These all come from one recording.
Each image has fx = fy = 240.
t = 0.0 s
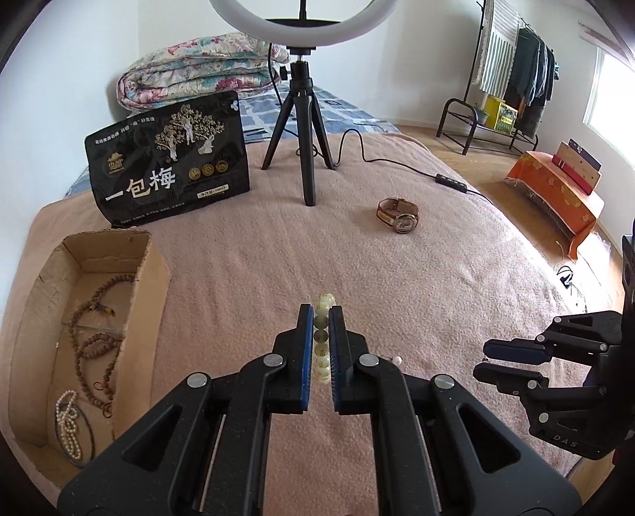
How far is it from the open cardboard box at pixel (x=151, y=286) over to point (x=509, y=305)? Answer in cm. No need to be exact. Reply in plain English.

Roughly 40 cm.

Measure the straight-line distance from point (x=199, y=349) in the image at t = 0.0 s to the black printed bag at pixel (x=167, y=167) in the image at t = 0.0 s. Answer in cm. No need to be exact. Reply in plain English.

Around 24 cm.

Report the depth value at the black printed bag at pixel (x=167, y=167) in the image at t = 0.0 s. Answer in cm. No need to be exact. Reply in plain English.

I'd estimate 27 cm.

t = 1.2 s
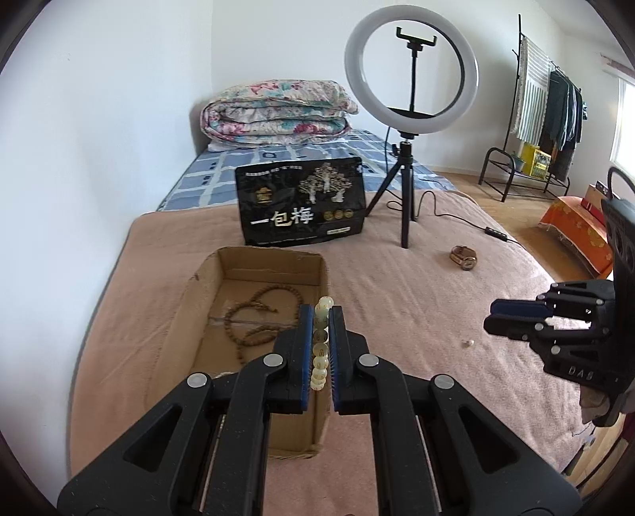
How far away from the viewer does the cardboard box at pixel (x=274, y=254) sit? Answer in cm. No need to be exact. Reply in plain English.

Its depth is about 34 cm.

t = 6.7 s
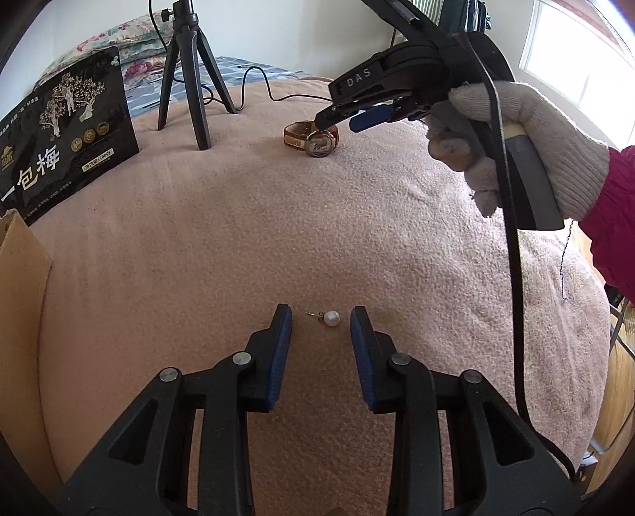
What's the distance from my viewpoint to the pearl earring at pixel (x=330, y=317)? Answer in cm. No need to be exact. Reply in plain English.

That's 12 cm.

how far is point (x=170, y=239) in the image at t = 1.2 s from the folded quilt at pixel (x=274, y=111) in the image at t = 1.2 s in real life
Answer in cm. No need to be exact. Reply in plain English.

I get 82 cm.

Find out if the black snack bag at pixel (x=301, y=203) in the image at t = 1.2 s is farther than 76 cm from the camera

No

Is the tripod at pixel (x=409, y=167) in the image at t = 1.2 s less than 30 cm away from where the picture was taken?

No

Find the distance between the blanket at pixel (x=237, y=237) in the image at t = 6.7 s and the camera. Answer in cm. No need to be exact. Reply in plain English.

Its depth is about 16 cm.

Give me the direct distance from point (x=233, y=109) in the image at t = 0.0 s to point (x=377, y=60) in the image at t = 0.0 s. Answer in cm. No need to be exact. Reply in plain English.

They're about 163 cm apart.

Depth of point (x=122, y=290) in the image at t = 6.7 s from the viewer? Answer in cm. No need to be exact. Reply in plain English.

Somewhere near 12 cm.

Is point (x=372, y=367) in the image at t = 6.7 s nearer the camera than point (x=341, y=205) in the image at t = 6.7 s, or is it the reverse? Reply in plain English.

Point (x=372, y=367) in the image at t = 6.7 s.

